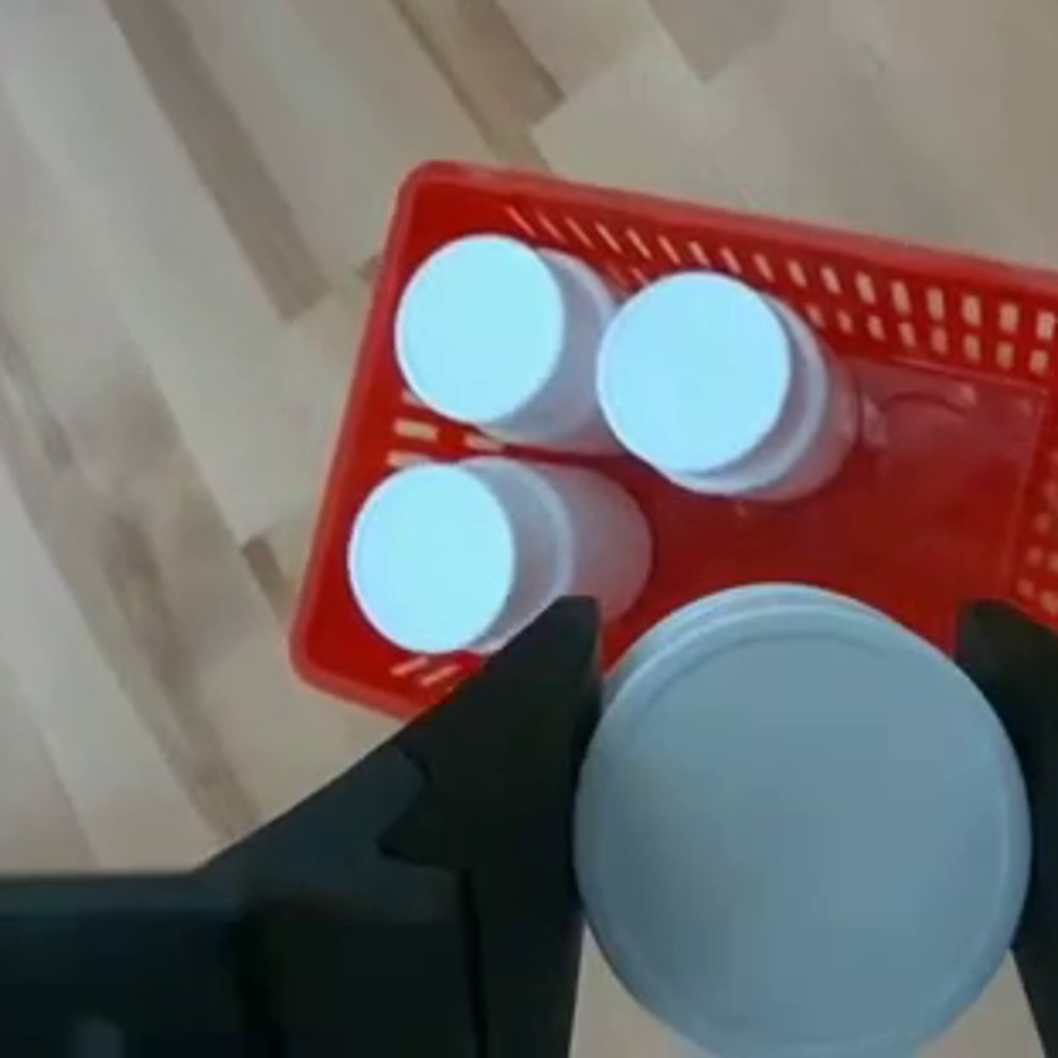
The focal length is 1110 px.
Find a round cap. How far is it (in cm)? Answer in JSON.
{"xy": [801, 838], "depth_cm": 8.4}
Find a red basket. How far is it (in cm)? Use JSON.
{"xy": [998, 355], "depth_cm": 22.9}
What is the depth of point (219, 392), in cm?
31.1
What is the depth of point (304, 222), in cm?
30.6
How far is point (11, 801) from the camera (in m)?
0.323
